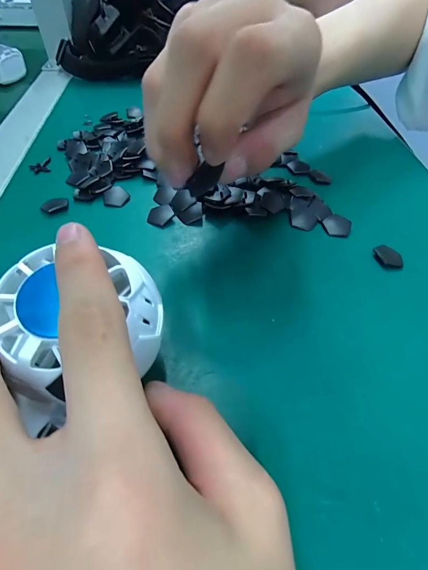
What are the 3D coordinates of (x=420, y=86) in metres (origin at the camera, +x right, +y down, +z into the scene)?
(0.175, -0.170, 0.263)

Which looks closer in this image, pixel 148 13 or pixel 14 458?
pixel 14 458

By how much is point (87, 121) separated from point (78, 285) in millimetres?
282

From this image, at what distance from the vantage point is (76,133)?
0.915ft

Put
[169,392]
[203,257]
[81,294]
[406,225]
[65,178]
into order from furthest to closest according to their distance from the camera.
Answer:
[406,225] > [65,178] > [203,257] > [169,392] > [81,294]

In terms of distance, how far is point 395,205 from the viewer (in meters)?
0.272

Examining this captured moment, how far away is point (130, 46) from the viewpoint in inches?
14.92

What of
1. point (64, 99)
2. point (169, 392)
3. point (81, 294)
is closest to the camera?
point (81, 294)

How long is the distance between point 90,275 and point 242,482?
73mm

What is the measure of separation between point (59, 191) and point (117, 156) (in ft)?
0.175

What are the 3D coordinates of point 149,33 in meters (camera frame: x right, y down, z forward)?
(-0.083, -0.322, 0.383)

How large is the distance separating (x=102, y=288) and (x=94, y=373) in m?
0.027

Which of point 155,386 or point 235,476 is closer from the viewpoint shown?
point 235,476

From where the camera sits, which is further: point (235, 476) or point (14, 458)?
point (235, 476)

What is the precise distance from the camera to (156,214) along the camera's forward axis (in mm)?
220

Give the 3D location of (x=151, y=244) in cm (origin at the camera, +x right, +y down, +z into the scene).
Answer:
(-4.3, -2.8, 20.7)

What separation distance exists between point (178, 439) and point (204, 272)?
0.119m

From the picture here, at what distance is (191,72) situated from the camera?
101 millimetres

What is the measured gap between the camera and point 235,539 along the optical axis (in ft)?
0.240

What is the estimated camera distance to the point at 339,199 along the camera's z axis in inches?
10.77

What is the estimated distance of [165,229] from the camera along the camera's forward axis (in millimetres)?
211

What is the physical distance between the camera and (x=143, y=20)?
0.361 meters

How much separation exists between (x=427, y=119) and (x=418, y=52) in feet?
0.189
